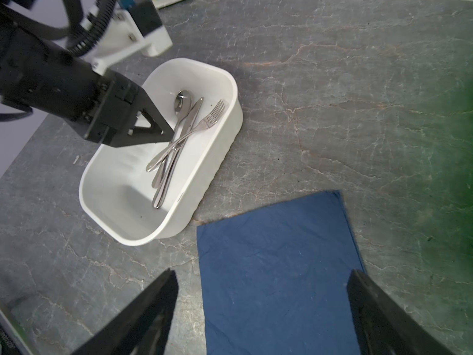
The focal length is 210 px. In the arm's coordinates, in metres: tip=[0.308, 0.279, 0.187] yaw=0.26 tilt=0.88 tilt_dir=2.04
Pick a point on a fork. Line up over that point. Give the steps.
Fork: at (206, 123)
Where the gripper would land: (294, 264)
Error right in the image ≈ -0.134 m
Error up in the image ≈ 0.203 m
Image right, in the arm's axes = (cos(yaw), sin(yaw)) = (cos(0.26), sin(0.26)) = (0.966, 0.257)
Image up, in the arm's axes = (-sin(yaw), cos(yaw)) = (-0.257, 0.966)
Move = error right × image right + error up × image up = -0.134 × (0.966, 0.257) + 0.203 × (-0.257, 0.966) = (-0.182, 0.162) m
New position = tip + move = (0.308, 0.279) + (-0.182, 0.162) = (0.126, 0.441) m
Length of the move = √((-0.182)² + 0.162²) = 0.244 m
Lined up to begin with (within 0.02 m)? 0.244 ≥ 0.02, so no
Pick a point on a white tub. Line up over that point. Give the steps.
White tub: at (116, 193)
Where the gripper would land: (294, 264)
Error right in the image ≈ -0.273 m
Error up in the image ≈ 0.094 m
Image right, in the arm's axes = (cos(yaw), sin(yaw)) = (cos(0.26), sin(0.26)) = (0.966, 0.257)
Image up, in the arm's axes = (-sin(yaw), cos(yaw)) = (-0.257, 0.966)
Move = error right × image right + error up × image up = -0.273 × (0.966, 0.257) + 0.094 × (-0.257, 0.966) = (-0.288, 0.021) m
New position = tip + move = (0.308, 0.279) + (-0.288, 0.021) = (0.020, 0.300) m
Length of the move = √((-0.288)² + 0.021²) = 0.289 m
Lined up to begin with (within 0.02 m)? 0.289 ≥ 0.02, so no
